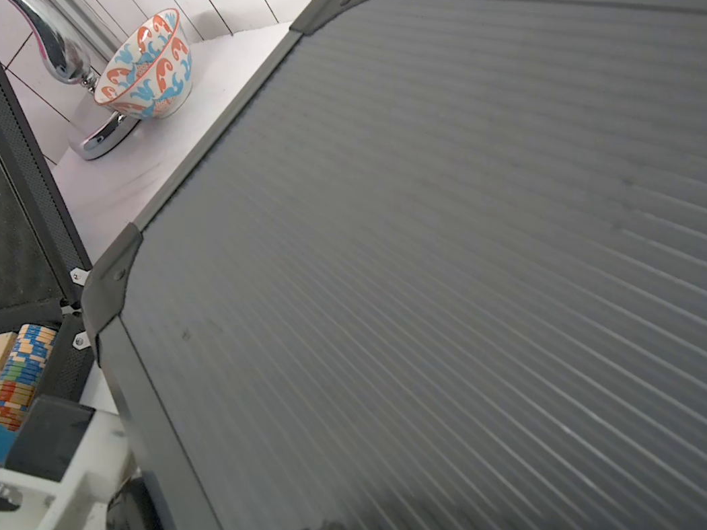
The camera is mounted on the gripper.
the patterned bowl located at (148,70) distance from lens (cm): 48
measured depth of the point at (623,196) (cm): 11
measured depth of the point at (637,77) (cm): 12
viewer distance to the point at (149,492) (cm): 13
